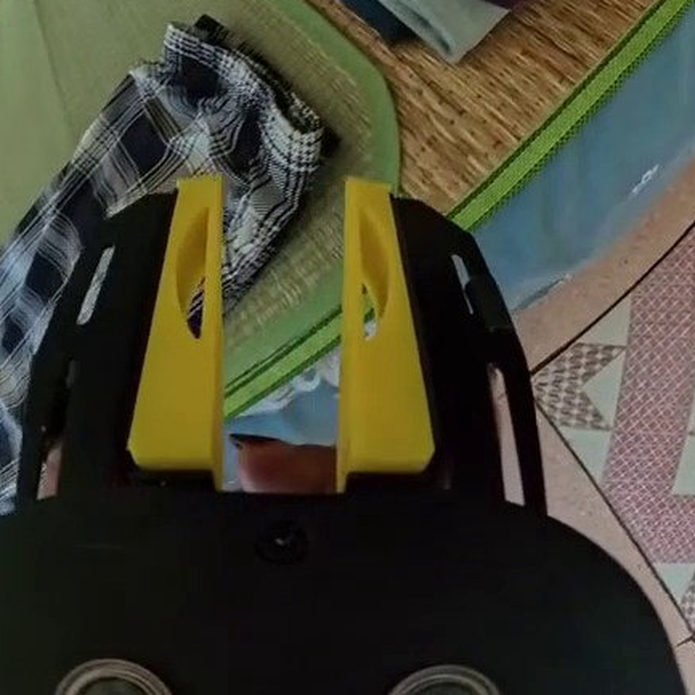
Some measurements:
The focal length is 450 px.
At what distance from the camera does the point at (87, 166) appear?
10.8 inches
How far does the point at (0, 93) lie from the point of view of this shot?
15.3 inches
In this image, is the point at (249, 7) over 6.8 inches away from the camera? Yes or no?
yes
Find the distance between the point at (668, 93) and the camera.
7.0 inches
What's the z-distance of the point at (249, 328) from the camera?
9.8 inches
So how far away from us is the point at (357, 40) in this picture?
8.5 inches
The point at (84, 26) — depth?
12.6 inches
